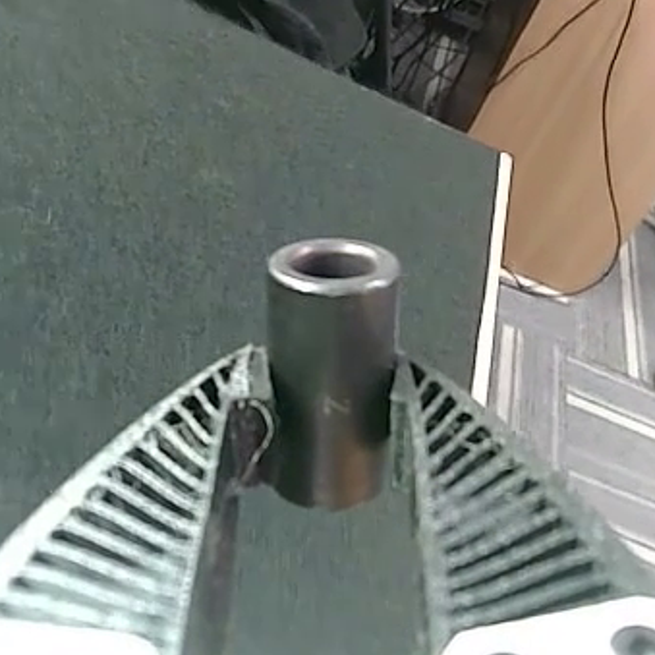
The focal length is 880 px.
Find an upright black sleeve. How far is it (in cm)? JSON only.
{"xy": [335, 296], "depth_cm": 11.9}
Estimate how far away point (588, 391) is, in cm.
141.4
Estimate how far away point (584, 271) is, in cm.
160.3
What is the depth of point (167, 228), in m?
0.313
